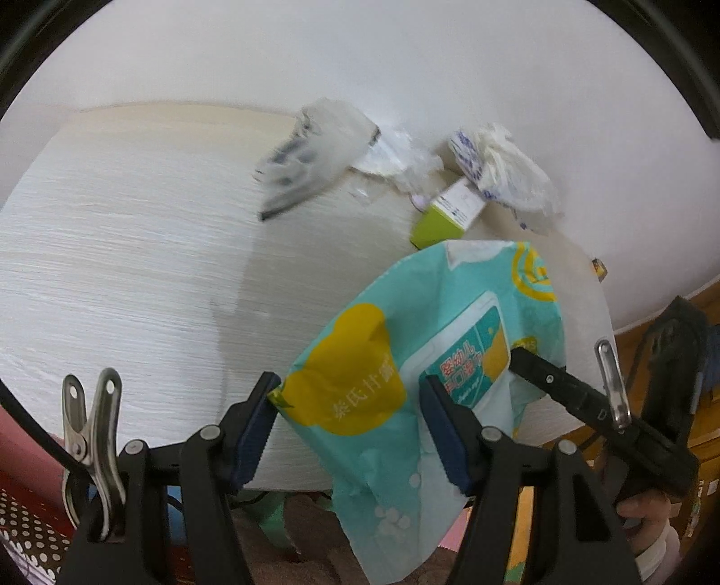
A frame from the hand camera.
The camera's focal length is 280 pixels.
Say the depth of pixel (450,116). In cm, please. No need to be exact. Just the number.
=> 27
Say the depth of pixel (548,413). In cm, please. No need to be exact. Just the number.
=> 24
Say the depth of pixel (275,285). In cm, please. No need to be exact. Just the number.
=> 18
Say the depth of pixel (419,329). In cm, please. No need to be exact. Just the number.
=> 11
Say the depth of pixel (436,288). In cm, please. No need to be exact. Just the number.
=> 11
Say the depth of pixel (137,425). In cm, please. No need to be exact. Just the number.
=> 11
